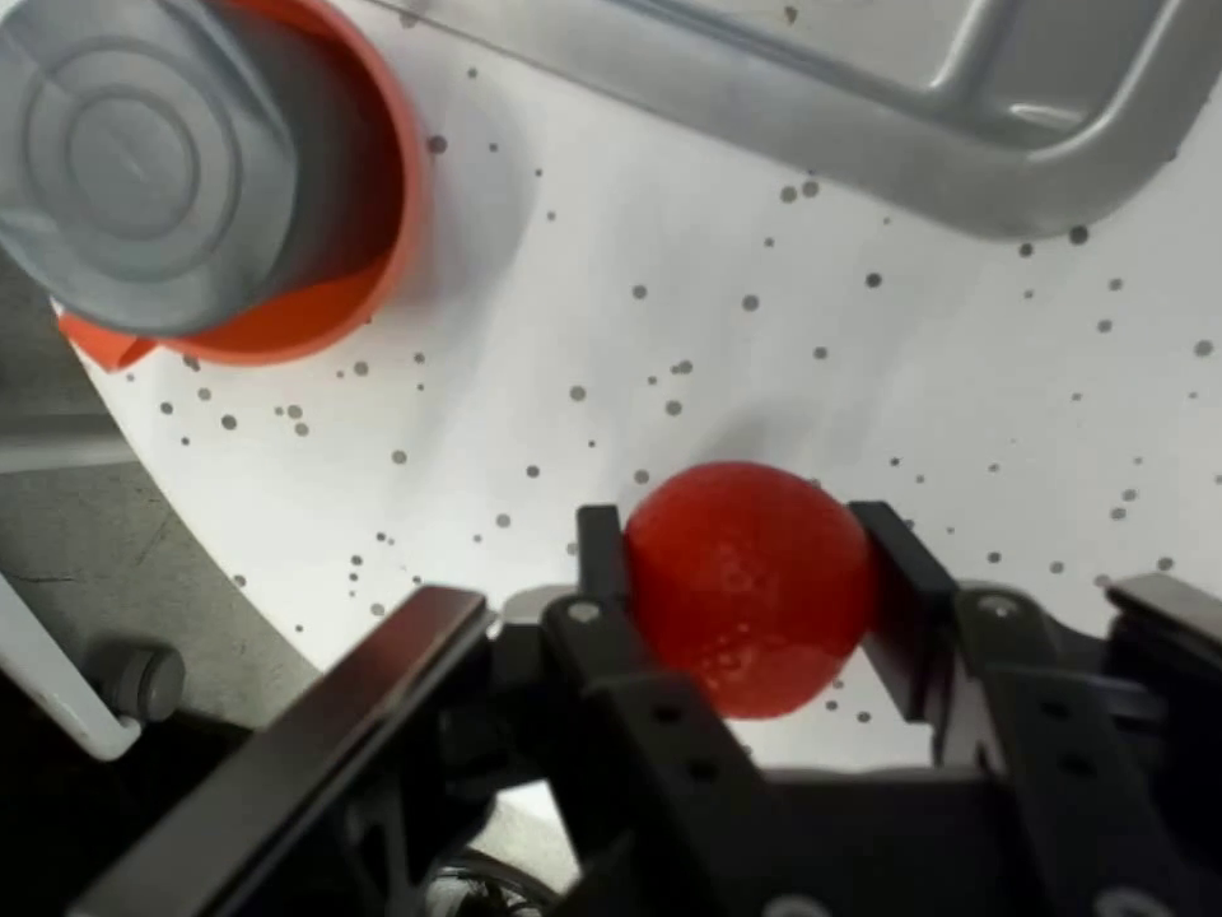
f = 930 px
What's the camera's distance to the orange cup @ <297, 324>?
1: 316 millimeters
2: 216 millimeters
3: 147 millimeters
3
